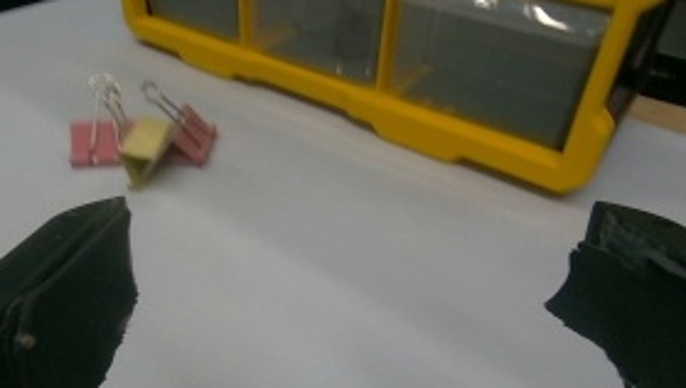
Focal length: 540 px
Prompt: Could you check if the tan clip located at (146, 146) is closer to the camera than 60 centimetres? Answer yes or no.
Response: yes

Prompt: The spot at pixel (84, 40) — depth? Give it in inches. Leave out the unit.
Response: 18

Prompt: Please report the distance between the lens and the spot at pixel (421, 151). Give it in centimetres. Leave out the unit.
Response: 34

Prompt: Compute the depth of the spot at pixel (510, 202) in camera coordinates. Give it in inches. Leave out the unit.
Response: 12

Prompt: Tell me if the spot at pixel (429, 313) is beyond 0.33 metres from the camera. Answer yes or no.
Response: no

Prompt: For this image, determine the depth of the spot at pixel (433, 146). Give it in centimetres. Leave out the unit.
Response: 34

